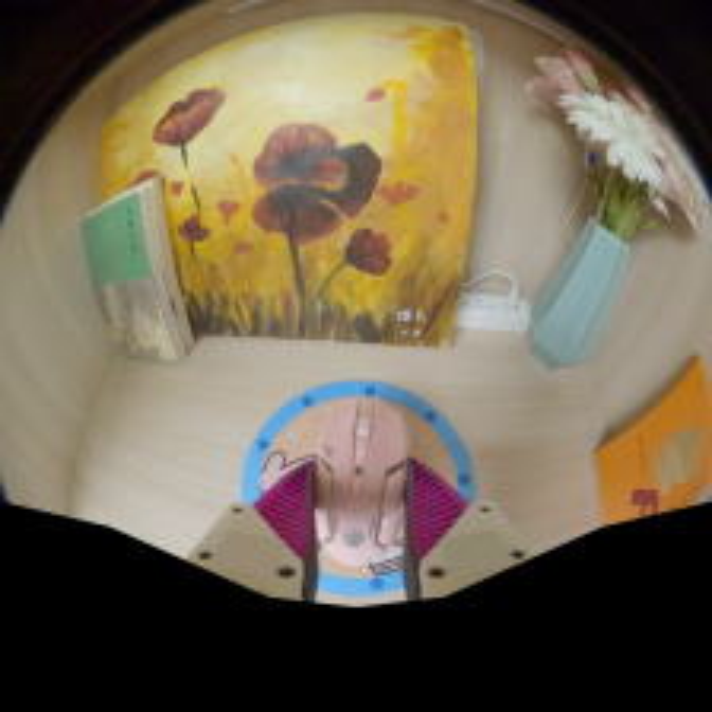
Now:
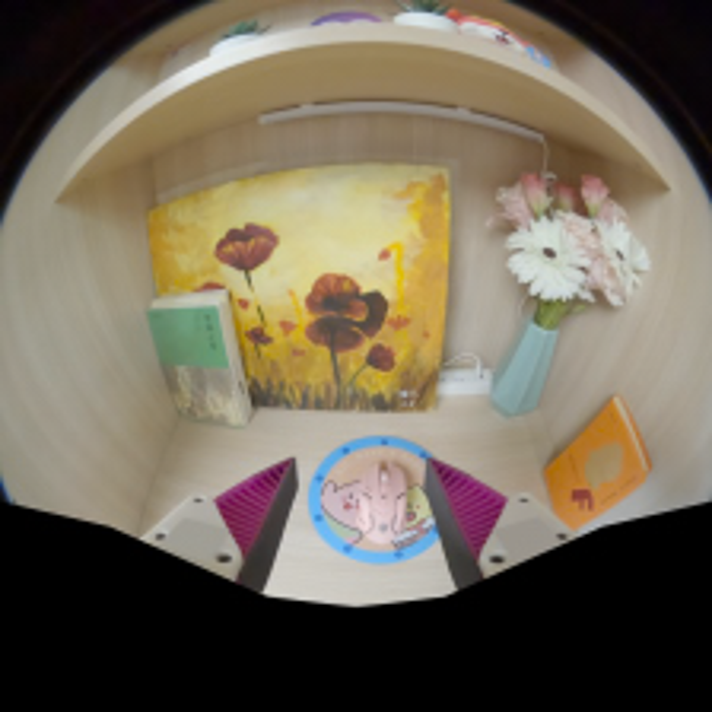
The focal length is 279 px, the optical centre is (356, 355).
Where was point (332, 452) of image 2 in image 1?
[287, 404]
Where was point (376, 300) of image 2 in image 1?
[362, 157]
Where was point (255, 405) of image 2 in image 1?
[196, 332]
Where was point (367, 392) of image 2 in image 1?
[346, 310]
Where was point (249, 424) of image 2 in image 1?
[186, 359]
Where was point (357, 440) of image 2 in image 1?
[328, 385]
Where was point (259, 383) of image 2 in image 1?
[196, 299]
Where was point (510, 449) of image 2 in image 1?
[555, 418]
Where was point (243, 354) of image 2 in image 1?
[176, 259]
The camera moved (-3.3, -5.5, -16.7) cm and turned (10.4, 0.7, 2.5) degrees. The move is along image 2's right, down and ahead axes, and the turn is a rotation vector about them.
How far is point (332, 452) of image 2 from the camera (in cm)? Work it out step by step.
Same point in image 1: (287, 404)
Lens distortion: small
Without the rotation = (287, 404) rotated by (-10.4, -0.7, -2.5) degrees = (283, 462)
Shift in x = 283 − 332 = -49 px
Pixels from centre = 283 − 356 = -73 px
Depth = (focal length × move right − pixels from centre × move ahead) / shift = (279 × (-3.3) − (-73) × (-16.7)) / (-49) = (-920.7 − 1219.1) / (-49) = -2139.8 / (-49) = 43.7 cm
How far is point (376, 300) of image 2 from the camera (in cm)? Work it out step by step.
Same point in image 1: (362, 157)
Lens distortion: too large to triangulate
Depth by eye ≈ 39.0 cm
